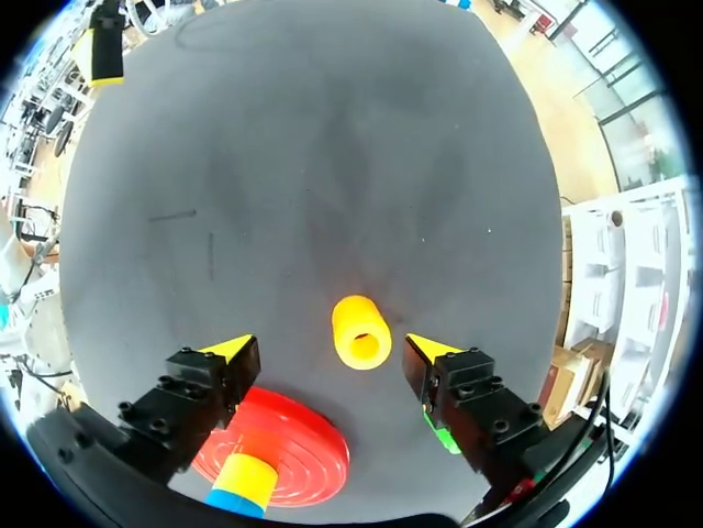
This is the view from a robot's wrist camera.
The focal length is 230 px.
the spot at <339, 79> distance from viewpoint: 5.9 in
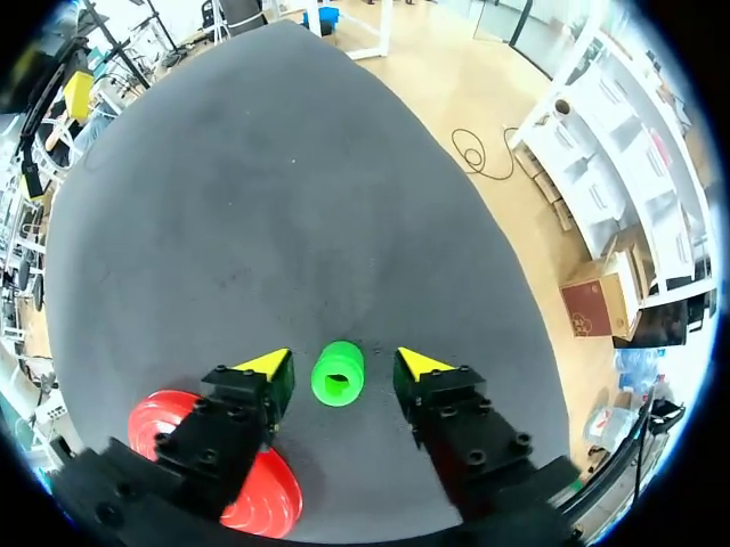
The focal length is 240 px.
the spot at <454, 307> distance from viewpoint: 5.9 in
